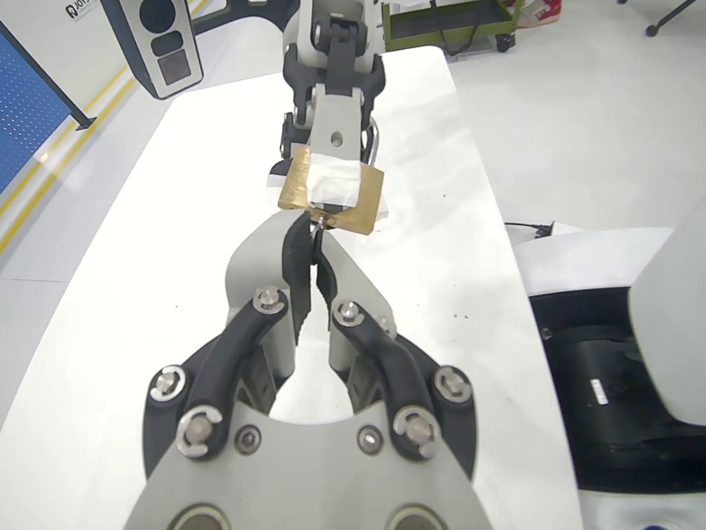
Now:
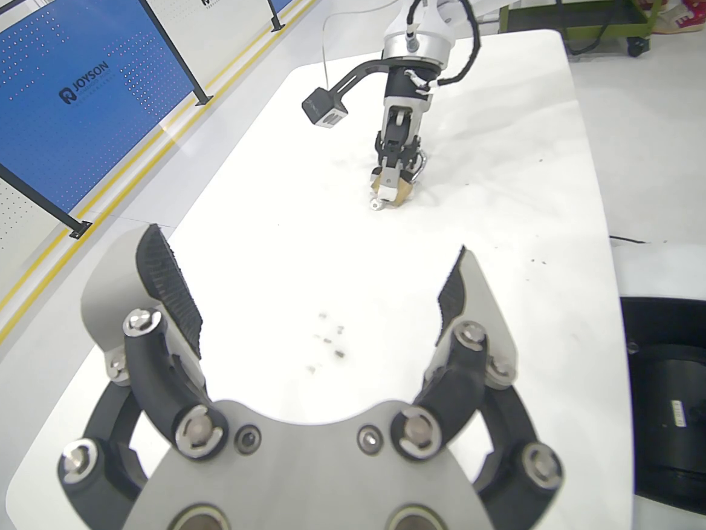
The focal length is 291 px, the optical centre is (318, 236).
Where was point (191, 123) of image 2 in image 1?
[73, 151]
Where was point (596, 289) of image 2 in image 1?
[519, 338]
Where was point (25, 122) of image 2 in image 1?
out of view
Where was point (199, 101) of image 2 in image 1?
[80, 125]
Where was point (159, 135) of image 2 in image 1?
[36, 170]
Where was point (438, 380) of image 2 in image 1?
on the gripper
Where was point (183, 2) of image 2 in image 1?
[46, 16]
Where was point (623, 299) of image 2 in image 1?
[531, 297]
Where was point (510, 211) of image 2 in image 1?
[425, 258]
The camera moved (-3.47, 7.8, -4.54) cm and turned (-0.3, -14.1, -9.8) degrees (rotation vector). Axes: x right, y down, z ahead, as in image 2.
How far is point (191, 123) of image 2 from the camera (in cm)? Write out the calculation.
Same point in image 1: (73, 151)
Lens distortion: too large to triangulate
Depth ≈ 227.1 cm
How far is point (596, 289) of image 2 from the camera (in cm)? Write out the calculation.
Same point in image 1: (519, 338)
Lens distortion: too large to triangulate
Depth ≈ 25.2 cm
